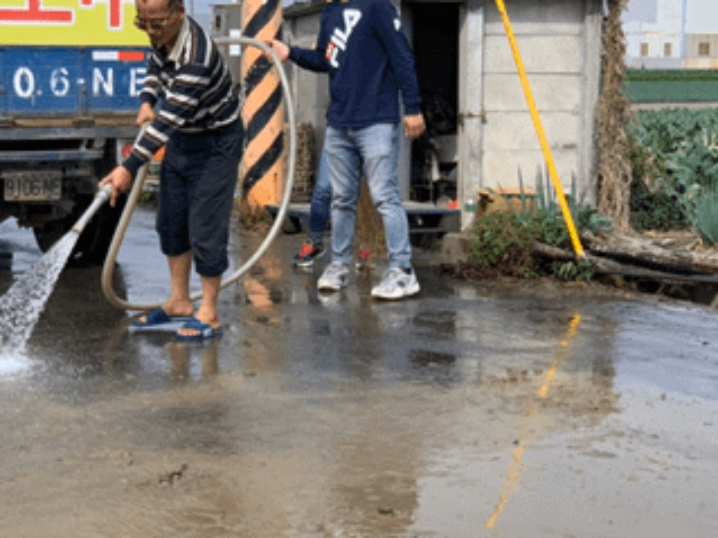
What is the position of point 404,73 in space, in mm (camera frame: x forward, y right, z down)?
(10013, 268, -1168)

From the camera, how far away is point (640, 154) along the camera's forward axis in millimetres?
15448

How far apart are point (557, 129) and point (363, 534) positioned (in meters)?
8.66

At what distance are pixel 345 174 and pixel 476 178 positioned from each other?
3008 millimetres

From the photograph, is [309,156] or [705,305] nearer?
[705,305]

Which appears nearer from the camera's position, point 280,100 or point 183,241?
point 183,241

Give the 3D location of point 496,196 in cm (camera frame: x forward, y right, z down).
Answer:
(1325, 108, -57)

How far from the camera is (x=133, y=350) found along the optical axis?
8410mm

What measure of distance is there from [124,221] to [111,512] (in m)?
3.92

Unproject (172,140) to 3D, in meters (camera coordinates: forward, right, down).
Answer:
(8.81, -0.99, -0.68)

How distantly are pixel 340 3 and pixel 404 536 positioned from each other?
569cm

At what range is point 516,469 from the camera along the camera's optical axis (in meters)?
5.99

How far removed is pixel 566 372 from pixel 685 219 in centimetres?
689

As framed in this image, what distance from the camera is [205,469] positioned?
19.4ft

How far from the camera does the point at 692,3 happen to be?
250ft

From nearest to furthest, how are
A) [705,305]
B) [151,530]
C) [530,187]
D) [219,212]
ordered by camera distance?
[151,530] → [219,212] → [705,305] → [530,187]

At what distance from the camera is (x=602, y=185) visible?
1358 cm

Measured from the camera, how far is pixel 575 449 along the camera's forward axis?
20.7 feet

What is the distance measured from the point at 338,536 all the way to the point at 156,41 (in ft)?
13.2

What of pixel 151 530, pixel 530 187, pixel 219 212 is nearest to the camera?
pixel 151 530

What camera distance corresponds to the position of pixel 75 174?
444 inches

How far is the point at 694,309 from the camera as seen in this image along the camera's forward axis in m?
9.99

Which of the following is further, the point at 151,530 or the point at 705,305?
the point at 705,305
